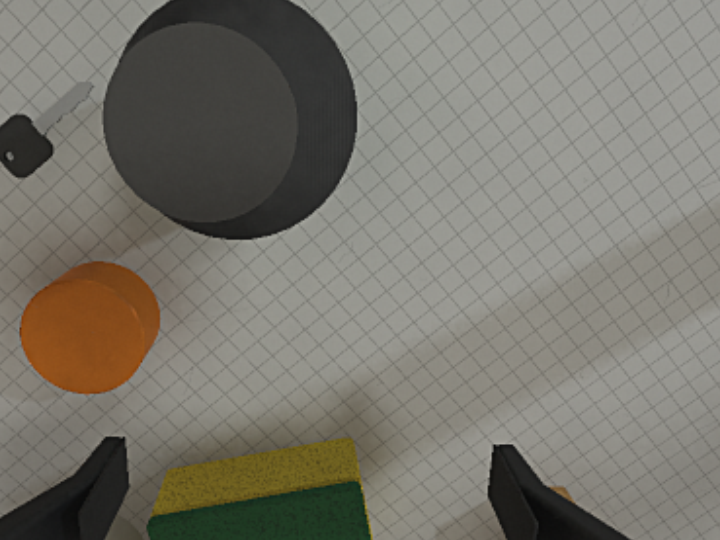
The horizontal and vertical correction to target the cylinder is 88 mm left and 5 mm up.
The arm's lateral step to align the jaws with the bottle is 11 mm left.
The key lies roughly 177 mm from the fingertips.
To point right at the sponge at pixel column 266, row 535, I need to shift 19 mm left and 84 mm down.
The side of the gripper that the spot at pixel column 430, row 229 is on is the right.
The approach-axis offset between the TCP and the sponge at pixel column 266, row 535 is 73 mm.
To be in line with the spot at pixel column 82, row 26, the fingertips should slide 90 mm left.
